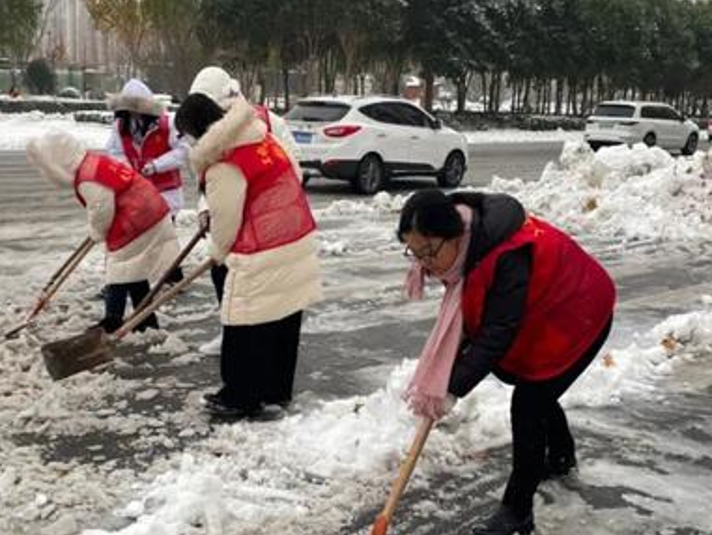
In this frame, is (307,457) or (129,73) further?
(129,73)

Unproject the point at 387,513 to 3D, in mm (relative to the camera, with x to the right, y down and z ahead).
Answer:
(106, 827, 3291)

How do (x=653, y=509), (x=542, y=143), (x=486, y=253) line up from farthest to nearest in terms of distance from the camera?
(x=542, y=143) → (x=653, y=509) → (x=486, y=253)

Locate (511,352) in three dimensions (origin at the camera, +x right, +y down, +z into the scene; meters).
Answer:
(0.53, 0.29, 3.38)

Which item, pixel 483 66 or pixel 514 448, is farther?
pixel 483 66

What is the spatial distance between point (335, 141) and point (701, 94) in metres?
45.2

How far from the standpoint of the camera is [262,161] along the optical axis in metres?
4.45

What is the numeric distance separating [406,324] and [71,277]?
274cm

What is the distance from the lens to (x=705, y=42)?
48611 millimetres

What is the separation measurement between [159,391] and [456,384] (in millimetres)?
2187

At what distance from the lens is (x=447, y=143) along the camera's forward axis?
16251 mm

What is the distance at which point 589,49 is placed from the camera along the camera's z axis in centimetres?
4056

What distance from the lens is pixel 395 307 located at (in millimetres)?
7152

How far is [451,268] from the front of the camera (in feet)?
10.6

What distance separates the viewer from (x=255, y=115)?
4458 mm

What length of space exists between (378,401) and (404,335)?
163cm

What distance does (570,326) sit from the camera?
3.34 meters

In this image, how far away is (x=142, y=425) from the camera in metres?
4.43

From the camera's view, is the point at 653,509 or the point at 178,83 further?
the point at 178,83

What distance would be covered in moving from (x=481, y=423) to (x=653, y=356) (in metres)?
1.77

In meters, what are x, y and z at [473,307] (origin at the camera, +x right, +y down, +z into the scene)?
(0.39, 0.13, 3.25)

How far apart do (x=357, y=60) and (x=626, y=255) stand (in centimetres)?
2533

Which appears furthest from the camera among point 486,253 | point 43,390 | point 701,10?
point 701,10
